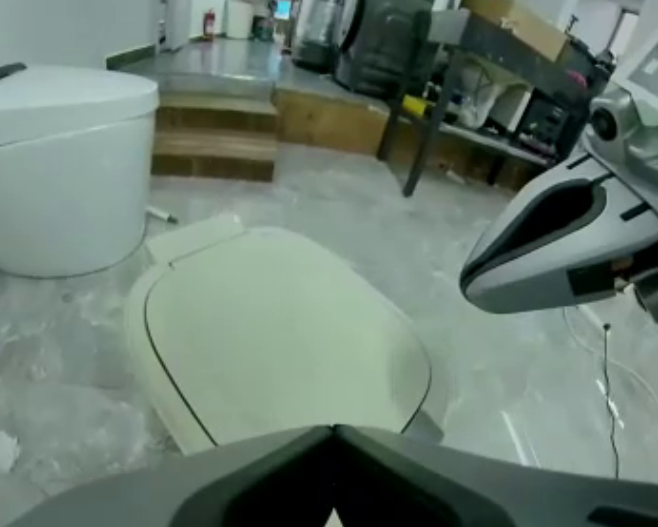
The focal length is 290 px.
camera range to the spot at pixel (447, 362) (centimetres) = 75.3
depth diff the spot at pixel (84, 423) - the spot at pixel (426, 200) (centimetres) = -107.8
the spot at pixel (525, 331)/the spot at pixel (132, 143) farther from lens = spot at pixel (525, 331)
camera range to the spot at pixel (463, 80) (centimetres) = 163.9
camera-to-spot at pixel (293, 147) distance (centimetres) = 163.5
